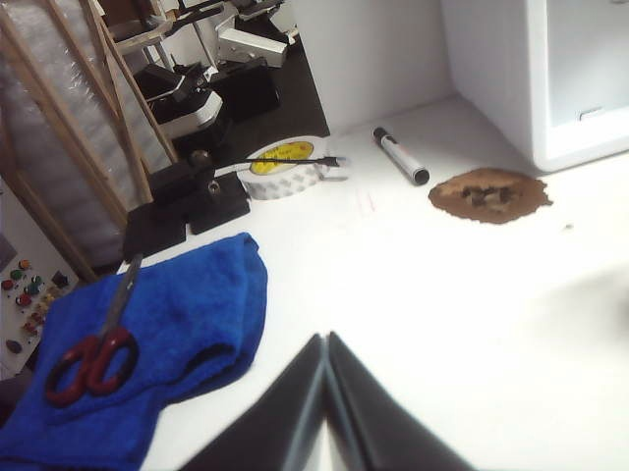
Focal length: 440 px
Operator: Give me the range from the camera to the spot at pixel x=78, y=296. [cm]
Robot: 43.9 cm
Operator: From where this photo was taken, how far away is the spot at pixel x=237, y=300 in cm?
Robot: 34.4 cm
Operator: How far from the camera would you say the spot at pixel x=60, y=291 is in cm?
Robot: 183.2 cm
